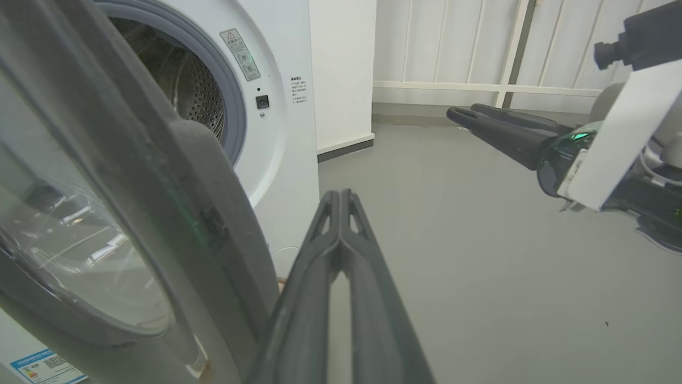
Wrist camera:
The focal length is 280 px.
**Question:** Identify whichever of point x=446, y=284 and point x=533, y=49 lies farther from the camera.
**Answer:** My answer is point x=533, y=49.

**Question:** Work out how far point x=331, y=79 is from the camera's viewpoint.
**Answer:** 117.4 centimeters or so.

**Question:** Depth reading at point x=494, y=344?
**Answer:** The depth is 59.2 centimeters.

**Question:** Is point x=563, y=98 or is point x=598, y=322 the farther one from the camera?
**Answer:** Point x=563, y=98 is further away.

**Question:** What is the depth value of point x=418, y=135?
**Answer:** I'd estimate 153.9 centimeters.

